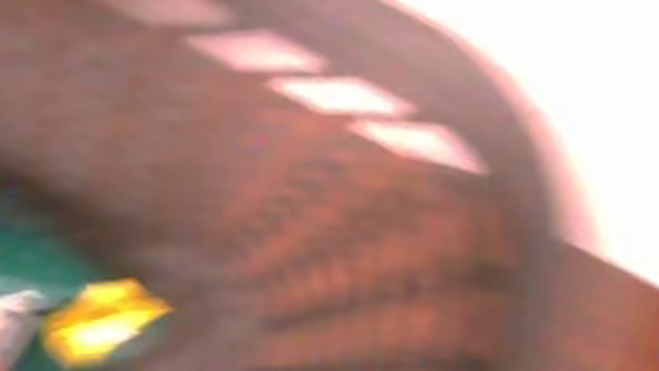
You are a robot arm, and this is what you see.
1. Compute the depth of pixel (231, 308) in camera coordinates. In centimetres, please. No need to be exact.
About 42 centimetres from the camera.
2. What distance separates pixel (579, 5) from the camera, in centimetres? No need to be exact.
Somewhere near 38 centimetres.
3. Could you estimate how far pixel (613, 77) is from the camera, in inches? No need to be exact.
Around 16 inches.
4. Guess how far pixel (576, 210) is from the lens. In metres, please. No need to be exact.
It's 0.56 metres away.
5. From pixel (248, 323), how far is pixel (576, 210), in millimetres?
That's roughly 284 millimetres.
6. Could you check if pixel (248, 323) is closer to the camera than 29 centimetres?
Nope
